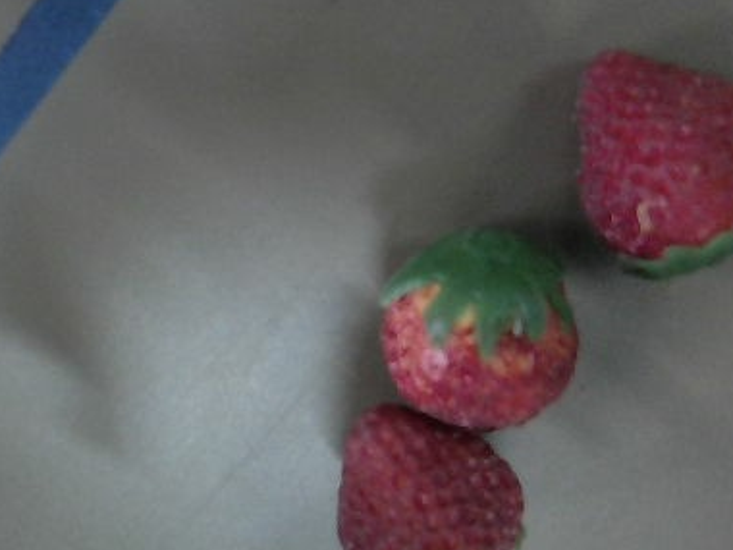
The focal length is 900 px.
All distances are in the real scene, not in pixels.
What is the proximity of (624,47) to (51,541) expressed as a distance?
13.8 centimetres

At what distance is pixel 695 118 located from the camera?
0.443 feet

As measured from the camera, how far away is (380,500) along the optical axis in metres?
0.148

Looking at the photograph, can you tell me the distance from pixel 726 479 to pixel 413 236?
83mm

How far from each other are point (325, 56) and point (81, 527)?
0.330 ft

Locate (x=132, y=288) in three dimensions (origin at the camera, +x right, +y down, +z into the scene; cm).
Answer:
(-4.1, 0.2, 15.5)

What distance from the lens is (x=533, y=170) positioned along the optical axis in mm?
159

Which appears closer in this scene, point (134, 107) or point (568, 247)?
point (134, 107)

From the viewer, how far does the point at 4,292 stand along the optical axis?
152 millimetres

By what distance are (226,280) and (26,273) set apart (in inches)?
1.38

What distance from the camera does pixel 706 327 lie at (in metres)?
0.174

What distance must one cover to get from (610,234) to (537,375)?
2.5 cm

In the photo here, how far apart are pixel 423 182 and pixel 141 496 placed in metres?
0.080

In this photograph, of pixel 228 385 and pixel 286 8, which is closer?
pixel 286 8

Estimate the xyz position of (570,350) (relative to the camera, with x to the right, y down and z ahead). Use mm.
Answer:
(31, 12, 144)

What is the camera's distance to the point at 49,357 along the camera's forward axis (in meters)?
0.157

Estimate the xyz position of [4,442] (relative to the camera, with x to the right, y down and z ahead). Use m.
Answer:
(-0.067, 0.031, 0.162)

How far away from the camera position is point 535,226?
163 mm

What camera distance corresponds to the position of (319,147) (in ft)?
0.498

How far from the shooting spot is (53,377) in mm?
159
